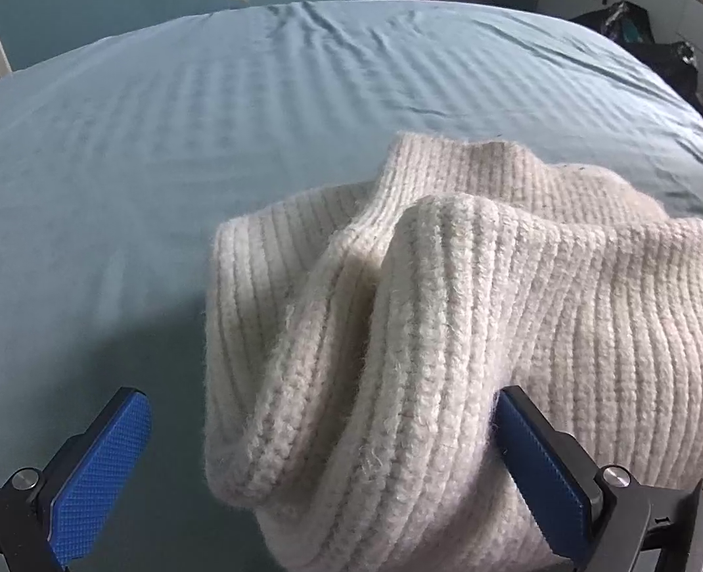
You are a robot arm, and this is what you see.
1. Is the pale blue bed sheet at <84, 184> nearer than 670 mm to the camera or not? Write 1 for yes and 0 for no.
1
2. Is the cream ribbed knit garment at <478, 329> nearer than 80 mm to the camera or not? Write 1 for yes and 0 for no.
0
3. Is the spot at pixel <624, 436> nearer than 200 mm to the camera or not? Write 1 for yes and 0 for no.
1
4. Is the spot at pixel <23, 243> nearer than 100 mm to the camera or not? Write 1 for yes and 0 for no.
0
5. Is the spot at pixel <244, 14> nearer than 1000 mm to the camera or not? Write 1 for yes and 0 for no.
1
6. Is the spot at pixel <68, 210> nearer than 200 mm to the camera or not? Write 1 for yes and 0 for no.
0
